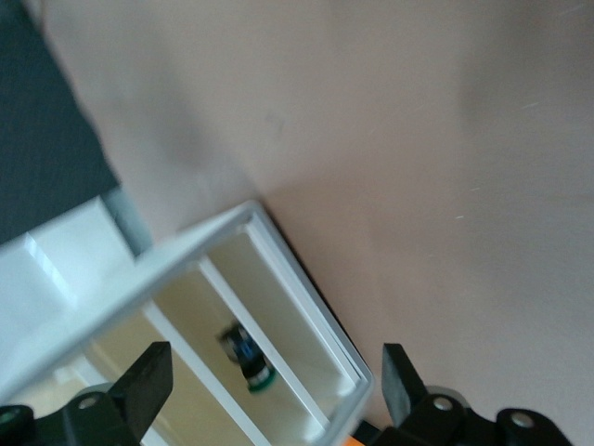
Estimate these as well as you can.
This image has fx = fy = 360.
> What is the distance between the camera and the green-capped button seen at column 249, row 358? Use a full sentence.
The camera is separated from the green-capped button seen at column 249, row 358 by 0.403 meters.
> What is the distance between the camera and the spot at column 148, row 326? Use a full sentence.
The camera is separated from the spot at column 148, row 326 by 0.326 meters.
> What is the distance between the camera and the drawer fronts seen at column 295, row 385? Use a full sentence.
The camera is separated from the drawer fronts seen at column 295, row 385 by 0.405 meters.
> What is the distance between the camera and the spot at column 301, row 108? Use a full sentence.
The camera is separated from the spot at column 301, row 108 by 0.288 meters.
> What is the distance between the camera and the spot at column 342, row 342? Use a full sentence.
The camera is separated from the spot at column 342, row 342 by 0.444 meters.
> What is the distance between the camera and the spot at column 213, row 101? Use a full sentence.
The camera is separated from the spot at column 213, row 101 by 0.363 meters.
